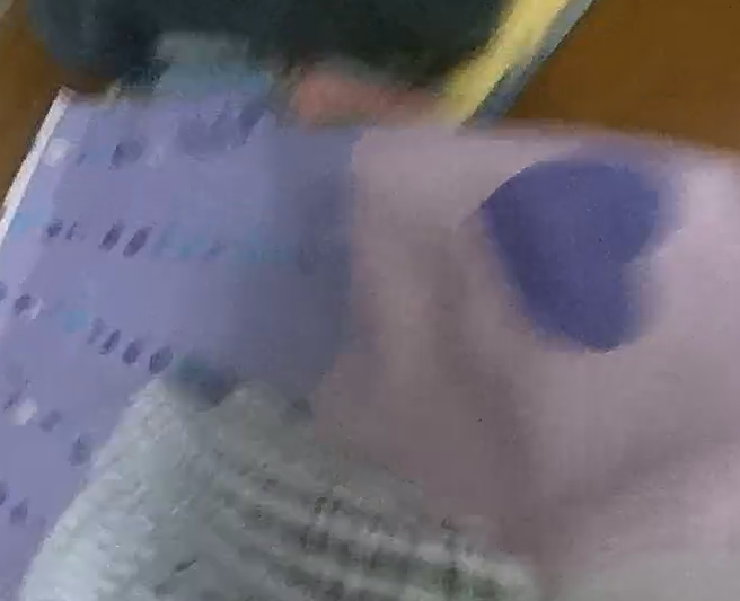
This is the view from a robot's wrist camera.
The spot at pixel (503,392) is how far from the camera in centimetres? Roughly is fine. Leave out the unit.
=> 13
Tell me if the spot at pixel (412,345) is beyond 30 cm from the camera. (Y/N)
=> N
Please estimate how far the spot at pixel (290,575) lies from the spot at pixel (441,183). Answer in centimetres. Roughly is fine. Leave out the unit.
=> 10
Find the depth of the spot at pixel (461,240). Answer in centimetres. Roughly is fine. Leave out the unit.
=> 15
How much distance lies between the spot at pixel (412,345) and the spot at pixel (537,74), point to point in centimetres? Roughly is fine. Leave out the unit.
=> 8
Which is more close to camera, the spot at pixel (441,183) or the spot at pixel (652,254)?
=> spot at pixel (652,254)
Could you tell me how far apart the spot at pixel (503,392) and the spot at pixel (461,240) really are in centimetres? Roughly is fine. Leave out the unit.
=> 4
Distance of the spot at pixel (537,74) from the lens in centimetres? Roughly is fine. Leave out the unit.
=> 17
